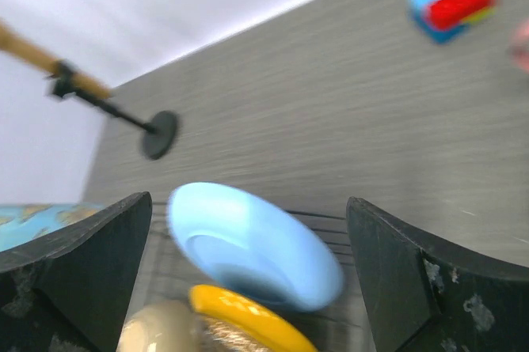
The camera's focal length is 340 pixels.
How much lateral travel brings the tool tip in line with the blue plate near (242, 240) in inches? Reply in plain English.
That's 0.2 in to the left.
Given the gripper's current pointing direction, how far ahead of the fingertips is the beige bowl near (161, 328) in inches? Reply in plain English.
About 1.1 in, forward only.
Where is the yellow plate near (219, 304) left-right relative to the gripper fingers, and how far in inches? Reply in plain English.
My estimate is 1.1 in to the left.
How far across, left or right, is the beige bowl near (161, 328) from the jaws in inches? Reply in plain English.
For the beige bowl near (161, 328): 4.4 in to the left.
